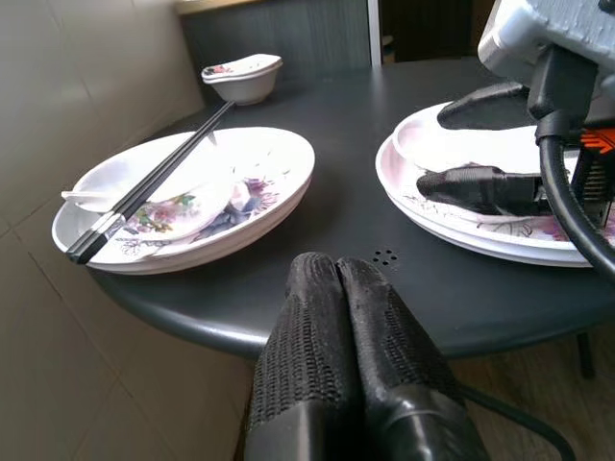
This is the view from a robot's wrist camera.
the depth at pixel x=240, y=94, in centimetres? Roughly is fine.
64 cm.

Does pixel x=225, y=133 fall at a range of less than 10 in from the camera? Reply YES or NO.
NO.

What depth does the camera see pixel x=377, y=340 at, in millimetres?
64 mm.

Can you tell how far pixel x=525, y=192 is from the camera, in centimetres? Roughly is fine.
19 cm.

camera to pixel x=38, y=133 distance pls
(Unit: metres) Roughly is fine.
0.40 m.

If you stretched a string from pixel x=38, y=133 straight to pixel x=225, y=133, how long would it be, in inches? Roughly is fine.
8 in.

